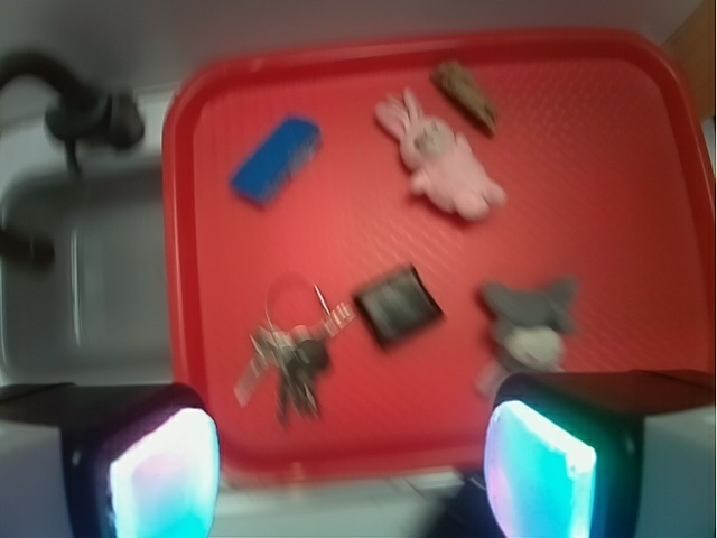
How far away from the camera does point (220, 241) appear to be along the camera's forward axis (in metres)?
0.282

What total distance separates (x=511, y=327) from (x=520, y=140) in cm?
14.6

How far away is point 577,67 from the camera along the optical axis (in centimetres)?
28.1

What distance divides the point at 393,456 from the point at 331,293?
0.399ft

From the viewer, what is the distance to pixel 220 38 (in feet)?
0.907

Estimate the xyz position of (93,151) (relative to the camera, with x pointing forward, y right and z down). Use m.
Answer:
(0.303, -0.212, -0.105)

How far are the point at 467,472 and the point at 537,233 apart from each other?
0.589 feet

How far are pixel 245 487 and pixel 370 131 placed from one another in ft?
0.914

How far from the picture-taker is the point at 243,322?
274 millimetres

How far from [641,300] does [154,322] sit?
37.4 centimetres

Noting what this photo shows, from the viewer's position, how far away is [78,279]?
29.3 cm

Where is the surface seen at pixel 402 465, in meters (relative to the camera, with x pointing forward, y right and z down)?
(0.246, 0.042, 0.130)

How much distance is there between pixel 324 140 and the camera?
0.937 feet

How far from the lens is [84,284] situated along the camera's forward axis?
29.3cm

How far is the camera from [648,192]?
26.9 centimetres

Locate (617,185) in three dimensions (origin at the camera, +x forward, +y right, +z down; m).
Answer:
(0.271, 0.214, -0.069)

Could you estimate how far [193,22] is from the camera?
0.261 m

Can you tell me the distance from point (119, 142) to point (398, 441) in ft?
1.048
